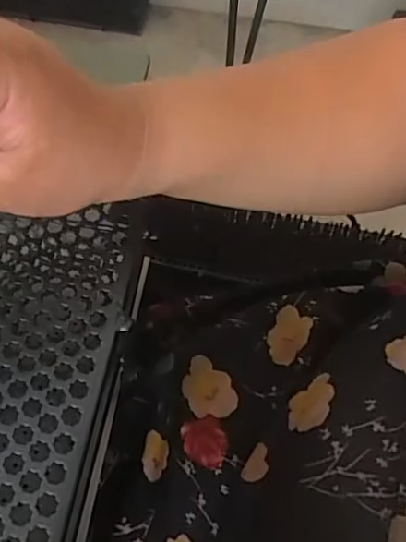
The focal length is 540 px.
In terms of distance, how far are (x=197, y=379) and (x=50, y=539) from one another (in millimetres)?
161

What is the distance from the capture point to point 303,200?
0.321 m

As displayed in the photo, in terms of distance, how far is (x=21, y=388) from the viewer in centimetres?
23.6

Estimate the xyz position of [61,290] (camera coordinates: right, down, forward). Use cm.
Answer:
(-7.1, 1.0, 26.4)

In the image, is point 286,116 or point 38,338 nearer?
point 38,338

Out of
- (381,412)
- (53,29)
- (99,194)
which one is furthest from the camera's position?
(53,29)

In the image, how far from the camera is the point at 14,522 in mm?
208

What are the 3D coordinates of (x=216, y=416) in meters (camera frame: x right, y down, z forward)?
(0.007, 0.091, 0.347)

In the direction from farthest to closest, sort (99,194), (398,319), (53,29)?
1. (53,29)
2. (398,319)
3. (99,194)

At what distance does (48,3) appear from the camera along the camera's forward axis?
1301 millimetres

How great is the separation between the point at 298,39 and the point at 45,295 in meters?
1.376

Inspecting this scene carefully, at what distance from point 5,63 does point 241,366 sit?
24.9 cm

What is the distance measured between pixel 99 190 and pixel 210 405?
0.174 m

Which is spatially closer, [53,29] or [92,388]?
[92,388]

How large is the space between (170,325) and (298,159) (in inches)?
6.03

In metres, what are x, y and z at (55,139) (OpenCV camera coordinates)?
(-0.058, -0.051, 0.203)

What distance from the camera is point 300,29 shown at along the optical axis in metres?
1.433

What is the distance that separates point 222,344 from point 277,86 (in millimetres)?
176

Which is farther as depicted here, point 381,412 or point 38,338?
point 381,412

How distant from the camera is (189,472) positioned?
1.100 feet

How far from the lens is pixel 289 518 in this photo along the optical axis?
27.7 cm

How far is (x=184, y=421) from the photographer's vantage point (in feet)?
1.133

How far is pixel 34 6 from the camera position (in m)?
1.314
